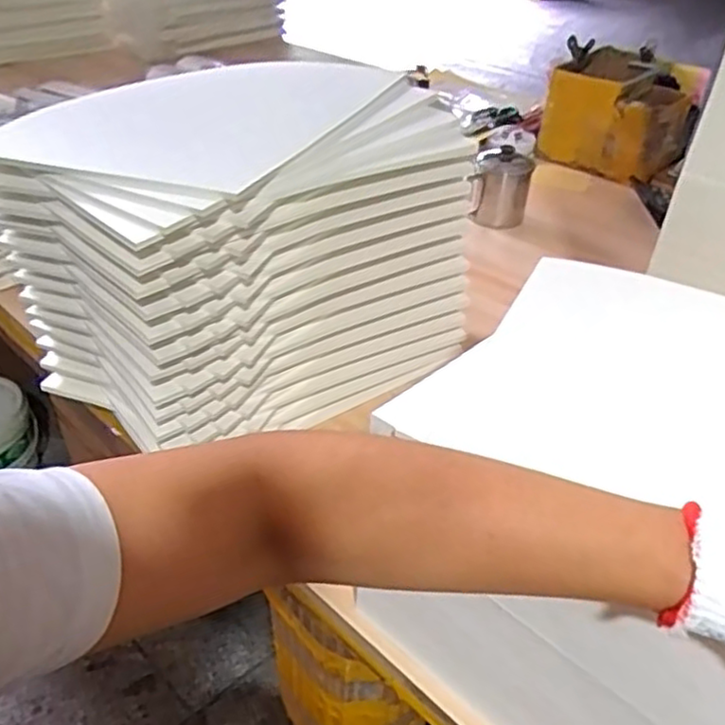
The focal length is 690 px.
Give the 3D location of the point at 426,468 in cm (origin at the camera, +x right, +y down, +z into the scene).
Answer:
(2.9, 4.9, 31.7)

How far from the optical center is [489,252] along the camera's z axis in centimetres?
108.1

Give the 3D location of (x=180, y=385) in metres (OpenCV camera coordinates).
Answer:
(-0.155, 0.020, 0.583)

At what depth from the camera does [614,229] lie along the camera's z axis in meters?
1.175

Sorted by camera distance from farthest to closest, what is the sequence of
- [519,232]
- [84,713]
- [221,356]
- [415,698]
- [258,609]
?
[258,609] → [84,713] → [519,232] → [221,356] → [415,698]

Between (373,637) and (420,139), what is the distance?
1.492 feet

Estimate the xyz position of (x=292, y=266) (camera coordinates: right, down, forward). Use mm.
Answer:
(-61, -83, 608)

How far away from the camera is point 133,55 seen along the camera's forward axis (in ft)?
6.203

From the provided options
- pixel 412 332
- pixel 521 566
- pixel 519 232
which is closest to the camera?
pixel 521 566

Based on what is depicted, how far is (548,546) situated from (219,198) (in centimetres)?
33.8

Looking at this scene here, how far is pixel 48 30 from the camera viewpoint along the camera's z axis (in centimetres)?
185.8

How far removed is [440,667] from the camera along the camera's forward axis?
50.5 cm

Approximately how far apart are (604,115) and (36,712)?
152.2 cm

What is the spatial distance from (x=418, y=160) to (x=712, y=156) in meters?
0.265

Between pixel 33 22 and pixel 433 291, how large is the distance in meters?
1.643

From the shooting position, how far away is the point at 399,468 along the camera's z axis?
316 millimetres

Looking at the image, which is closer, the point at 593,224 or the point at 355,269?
the point at 355,269

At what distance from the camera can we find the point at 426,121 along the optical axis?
708 millimetres

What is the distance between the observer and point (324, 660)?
2.275 feet

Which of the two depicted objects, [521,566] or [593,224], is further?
[593,224]

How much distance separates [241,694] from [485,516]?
1226mm

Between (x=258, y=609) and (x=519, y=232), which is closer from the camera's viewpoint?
(x=519, y=232)

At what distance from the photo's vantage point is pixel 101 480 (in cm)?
29.7
